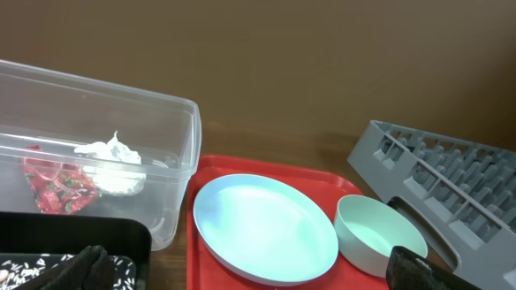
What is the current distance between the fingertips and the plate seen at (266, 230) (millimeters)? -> 279mm
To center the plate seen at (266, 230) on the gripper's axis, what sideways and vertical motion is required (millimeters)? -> right: 20mm, down: 171mm
